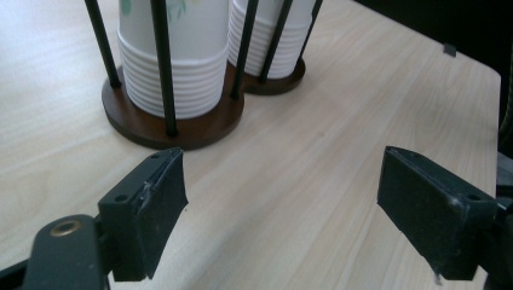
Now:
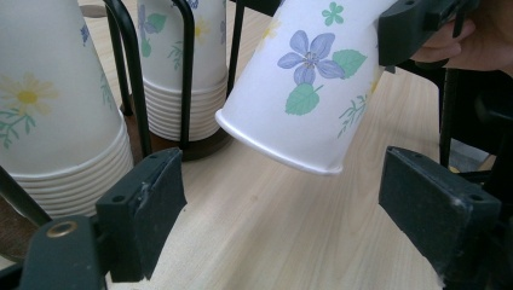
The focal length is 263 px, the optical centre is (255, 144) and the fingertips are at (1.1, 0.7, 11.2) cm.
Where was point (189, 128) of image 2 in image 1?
[270, 63]
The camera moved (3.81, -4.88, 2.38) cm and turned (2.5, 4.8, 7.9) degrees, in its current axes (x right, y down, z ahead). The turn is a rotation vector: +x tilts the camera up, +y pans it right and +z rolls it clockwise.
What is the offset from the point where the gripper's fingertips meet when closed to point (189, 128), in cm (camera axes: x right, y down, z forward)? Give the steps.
Match in image 1: (270, 63)
Lens distortion: small
With the camera's turn undone = (270, 63) rotated by (-2.5, -4.8, -7.9) degrees = (238, 76)
Parallax in y = 76 - 128 = -52 px
Pixels from centre = 76 - 144 = -68 px
Depth = (focal length * move down - pixels from centre * move ahead) / parallax = (263 * (-4.88) - (-68) * 2.38) / (-52) = (-1283.44 - (-161.84)) / (-52) = -1121.6 / (-52) = 21.6 cm
Right of the camera = (x - centre x) * depth / focal length = (189 - 255) * 21.6 / 263 = -5.4 cm
Down from the camera = (y - centre y) * depth / focal length = (128 - 144) * 21.6 / 263 = -1.3 cm
Offset = (right, down, depth) - fingertips = (-5.4, -1.3, 21.6) - (1.1, 0.7, 11.2) = (-6.5, -2.0, 10.4) cm
Between the fingers? no
